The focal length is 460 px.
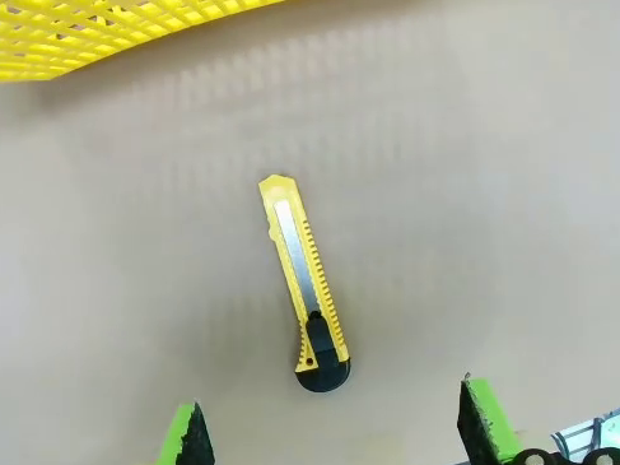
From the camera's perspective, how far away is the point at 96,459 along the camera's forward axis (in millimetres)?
322

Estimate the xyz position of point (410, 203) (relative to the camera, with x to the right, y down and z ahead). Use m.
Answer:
(0.063, -0.019, 0.286)

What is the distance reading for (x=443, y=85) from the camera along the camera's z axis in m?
0.28

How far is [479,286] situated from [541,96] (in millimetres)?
135

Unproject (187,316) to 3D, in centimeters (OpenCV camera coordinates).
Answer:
(-8.3, 5.6, 30.1)

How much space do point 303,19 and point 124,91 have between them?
0.415 feet

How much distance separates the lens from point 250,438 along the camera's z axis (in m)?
0.31

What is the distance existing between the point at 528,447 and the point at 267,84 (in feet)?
0.81

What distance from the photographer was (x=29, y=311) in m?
0.31

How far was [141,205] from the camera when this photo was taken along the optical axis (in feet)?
0.96

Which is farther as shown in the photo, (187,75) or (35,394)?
(35,394)

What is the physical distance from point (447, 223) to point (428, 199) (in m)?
0.02

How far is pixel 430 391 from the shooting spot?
302mm

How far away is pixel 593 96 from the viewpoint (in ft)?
0.89

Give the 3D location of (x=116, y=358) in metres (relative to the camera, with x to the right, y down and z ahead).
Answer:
(-0.142, 0.091, 0.308)

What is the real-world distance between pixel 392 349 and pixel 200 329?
0.429 feet

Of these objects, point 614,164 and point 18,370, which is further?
point 18,370

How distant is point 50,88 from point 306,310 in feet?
0.78

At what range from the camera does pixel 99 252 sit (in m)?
0.30

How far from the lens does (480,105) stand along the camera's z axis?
0.28 meters

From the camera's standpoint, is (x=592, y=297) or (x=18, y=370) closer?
(x=592, y=297)
